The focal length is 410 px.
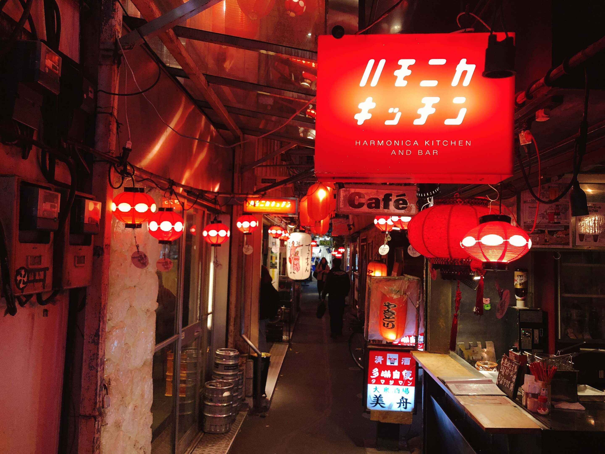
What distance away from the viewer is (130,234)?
4090mm

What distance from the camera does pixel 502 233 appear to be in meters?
3.32

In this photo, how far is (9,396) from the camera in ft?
8.38

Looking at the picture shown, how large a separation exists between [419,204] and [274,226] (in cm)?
782

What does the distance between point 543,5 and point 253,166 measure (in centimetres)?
611

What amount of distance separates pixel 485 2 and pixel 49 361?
5564mm

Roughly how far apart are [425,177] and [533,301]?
5763 millimetres

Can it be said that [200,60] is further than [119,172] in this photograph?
Yes

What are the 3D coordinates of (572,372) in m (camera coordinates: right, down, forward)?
(2.75, 1.49, 4.22)

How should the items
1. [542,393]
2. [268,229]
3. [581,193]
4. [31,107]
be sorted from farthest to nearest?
[268,229]
[542,393]
[581,193]
[31,107]

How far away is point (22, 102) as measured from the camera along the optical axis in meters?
2.48

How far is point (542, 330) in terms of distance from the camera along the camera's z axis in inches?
262

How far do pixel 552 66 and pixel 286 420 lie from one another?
270 inches

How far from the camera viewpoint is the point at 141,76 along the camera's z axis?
4.23 meters

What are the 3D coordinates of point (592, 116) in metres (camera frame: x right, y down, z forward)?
(2.57, -0.98, 3.66)

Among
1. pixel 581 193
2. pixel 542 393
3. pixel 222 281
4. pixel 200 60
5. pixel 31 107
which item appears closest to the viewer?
pixel 31 107

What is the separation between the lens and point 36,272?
2.62 meters

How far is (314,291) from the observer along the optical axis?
32656 mm

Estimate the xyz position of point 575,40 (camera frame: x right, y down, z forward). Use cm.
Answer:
(226, -154, 342)

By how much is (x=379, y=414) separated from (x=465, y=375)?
1.97 metres

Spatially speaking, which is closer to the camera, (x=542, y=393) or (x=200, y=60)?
(x=542, y=393)

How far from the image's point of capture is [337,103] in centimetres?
299

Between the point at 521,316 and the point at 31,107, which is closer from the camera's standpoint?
the point at 31,107
